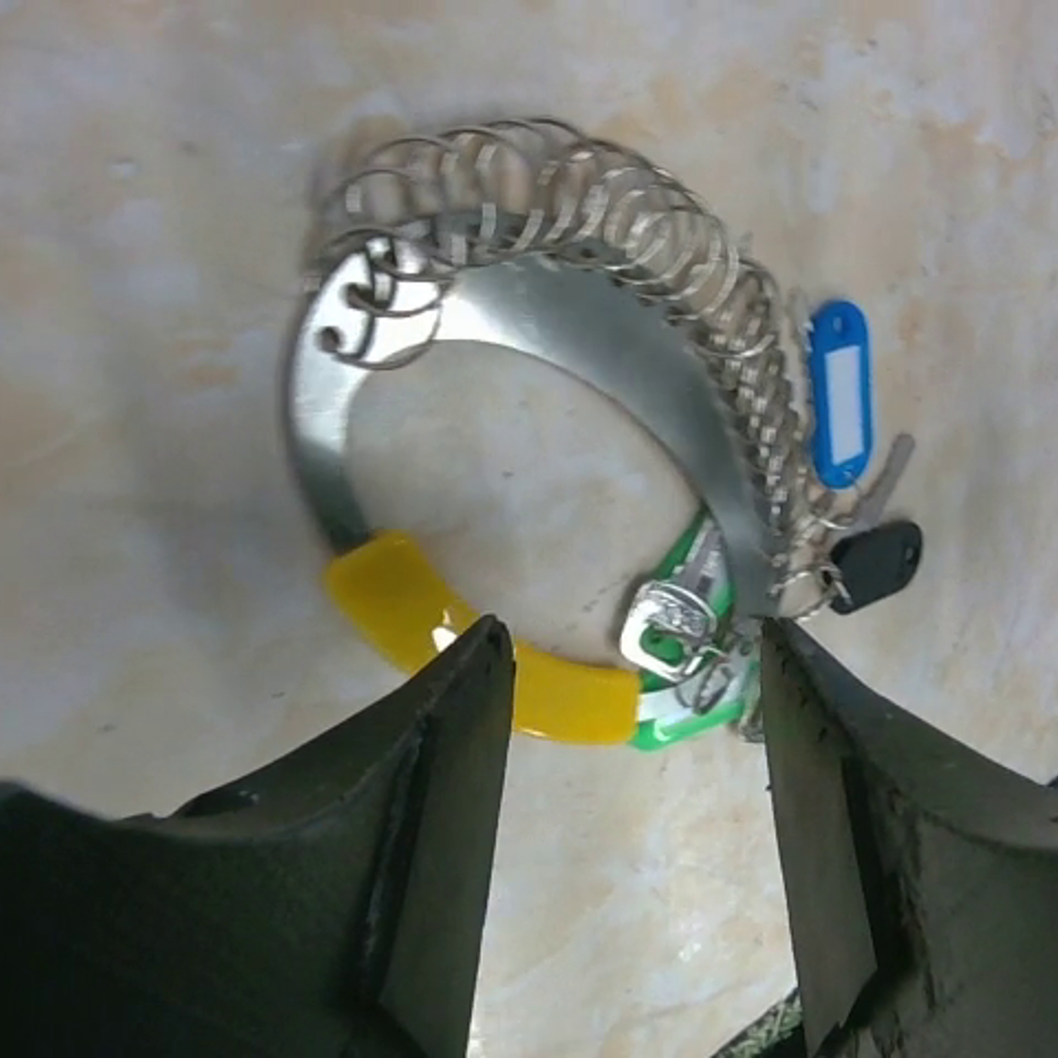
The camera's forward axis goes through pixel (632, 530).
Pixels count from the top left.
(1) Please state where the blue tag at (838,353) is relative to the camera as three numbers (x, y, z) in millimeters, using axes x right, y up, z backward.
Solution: (52, 45, -217)
